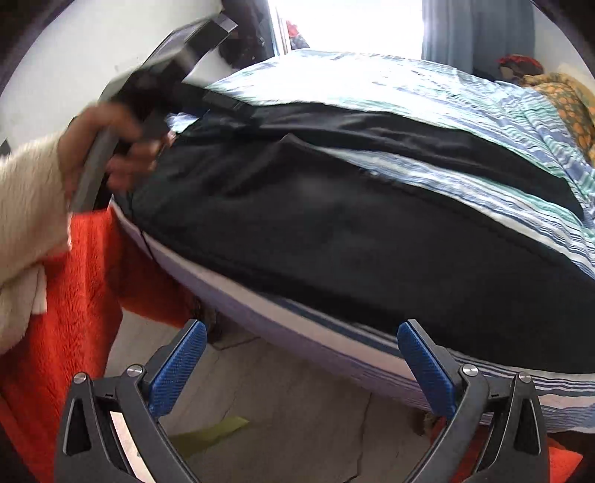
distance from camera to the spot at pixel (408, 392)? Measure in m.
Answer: 0.140 m
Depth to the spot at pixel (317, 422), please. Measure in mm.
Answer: 496 mm
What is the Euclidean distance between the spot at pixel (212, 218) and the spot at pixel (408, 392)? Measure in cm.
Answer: 24.3 cm
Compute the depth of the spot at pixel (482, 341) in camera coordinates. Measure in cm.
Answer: 11.9 cm
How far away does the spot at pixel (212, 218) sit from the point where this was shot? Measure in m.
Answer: 0.226 m
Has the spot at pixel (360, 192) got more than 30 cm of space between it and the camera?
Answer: no
